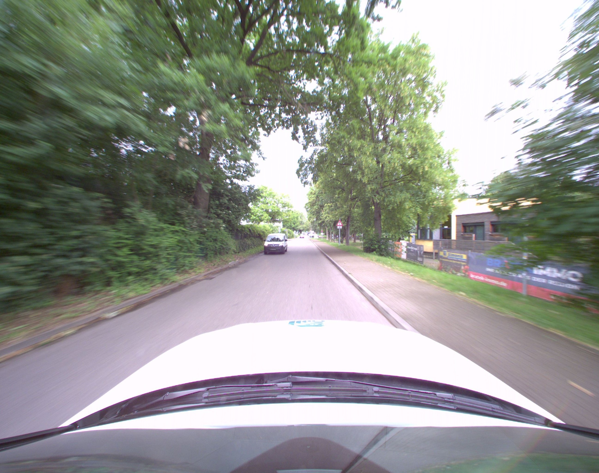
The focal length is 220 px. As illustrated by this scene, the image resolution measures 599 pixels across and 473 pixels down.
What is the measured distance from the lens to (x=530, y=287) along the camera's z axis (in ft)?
36.9

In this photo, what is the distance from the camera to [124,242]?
19.4 ft

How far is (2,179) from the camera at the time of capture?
3210 millimetres

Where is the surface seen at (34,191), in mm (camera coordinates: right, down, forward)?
(-4506, -719, 3754)

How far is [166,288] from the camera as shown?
6.48 meters

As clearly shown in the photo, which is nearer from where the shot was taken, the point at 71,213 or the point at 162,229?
the point at 71,213

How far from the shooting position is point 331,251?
64.1ft

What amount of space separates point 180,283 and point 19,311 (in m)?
3.49

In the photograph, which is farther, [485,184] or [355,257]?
[355,257]

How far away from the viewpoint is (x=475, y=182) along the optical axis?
4.61 metres

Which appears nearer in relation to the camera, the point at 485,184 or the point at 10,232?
the point at 10,232

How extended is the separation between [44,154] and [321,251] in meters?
18.8

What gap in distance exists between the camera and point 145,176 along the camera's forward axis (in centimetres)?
615

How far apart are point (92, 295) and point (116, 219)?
6.30ft

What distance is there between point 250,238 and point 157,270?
13874mm

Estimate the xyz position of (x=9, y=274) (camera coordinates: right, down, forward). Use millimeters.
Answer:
(-4823, 642, 3669)

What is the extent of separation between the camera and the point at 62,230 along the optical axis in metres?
4.27

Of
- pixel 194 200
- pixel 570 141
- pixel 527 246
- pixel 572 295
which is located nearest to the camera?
pixel 570 141

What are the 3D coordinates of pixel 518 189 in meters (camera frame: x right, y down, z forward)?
(4.21, -0.89, 4.38)

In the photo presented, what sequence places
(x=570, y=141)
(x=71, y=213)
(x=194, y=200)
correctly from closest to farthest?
(x=570, y=141)
(x=71, y=213)
(x=194, y=200)

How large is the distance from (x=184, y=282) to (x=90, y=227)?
318 centimetres

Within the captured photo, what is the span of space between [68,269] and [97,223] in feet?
3.47

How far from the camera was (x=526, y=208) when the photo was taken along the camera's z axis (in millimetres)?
4057
